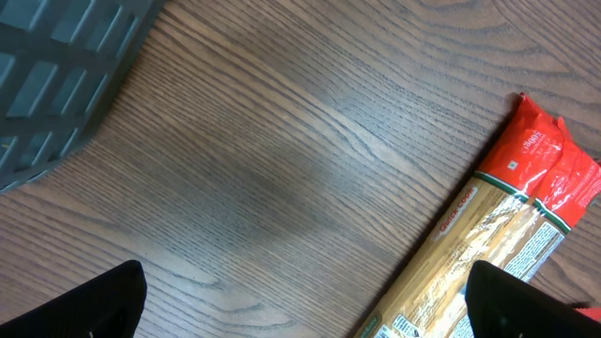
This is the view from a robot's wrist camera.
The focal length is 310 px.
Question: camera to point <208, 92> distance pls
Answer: 0.221 m.

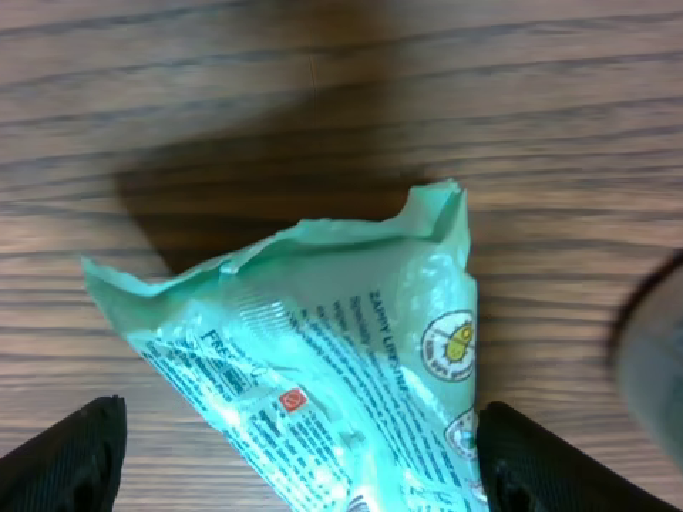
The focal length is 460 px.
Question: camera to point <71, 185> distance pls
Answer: 0.099 m.

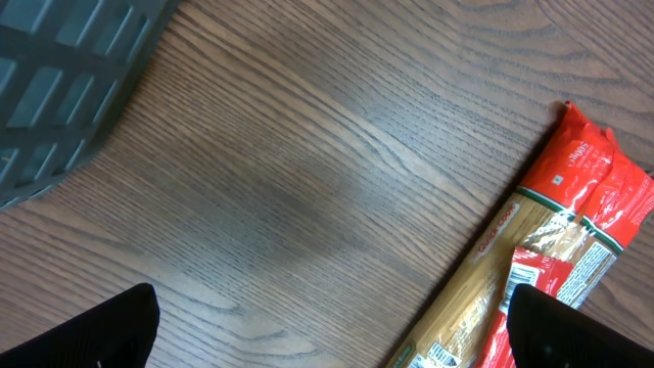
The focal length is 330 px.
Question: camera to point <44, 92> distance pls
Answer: 0.135 m.

